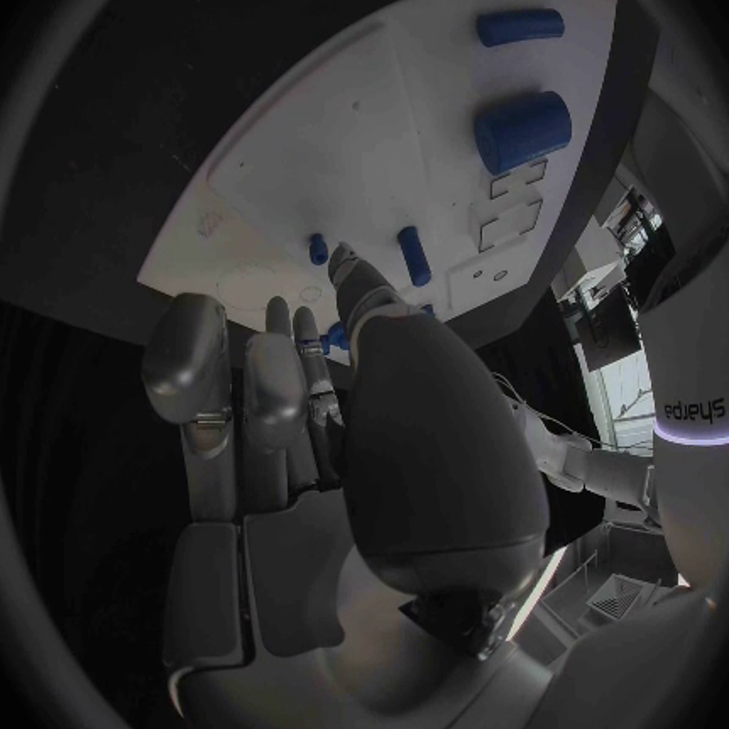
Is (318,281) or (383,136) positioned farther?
(318,281)

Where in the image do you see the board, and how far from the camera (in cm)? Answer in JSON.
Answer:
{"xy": [383, 137], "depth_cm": 9.7}

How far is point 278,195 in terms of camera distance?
109mm

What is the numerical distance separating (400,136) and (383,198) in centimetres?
3.8

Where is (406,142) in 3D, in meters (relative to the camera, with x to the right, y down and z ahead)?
(0.024, -0.099, 0.102)

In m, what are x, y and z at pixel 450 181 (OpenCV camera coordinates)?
(0.066, -0.111, 0.143)

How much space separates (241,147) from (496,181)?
17.4 cm

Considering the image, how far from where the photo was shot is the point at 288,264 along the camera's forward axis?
178 millimetres

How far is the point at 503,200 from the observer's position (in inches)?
5.87

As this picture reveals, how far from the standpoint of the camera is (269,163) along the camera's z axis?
0.092 m

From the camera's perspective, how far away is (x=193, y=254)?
133 mm

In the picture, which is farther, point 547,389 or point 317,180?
point 547,389

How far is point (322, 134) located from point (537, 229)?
0.266 m

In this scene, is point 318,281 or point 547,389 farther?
point 547,389

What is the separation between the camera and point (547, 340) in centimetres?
115.4

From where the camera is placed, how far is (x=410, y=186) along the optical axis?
0.130m

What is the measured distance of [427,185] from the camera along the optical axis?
14.4cm

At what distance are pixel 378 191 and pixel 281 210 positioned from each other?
0.061 meters
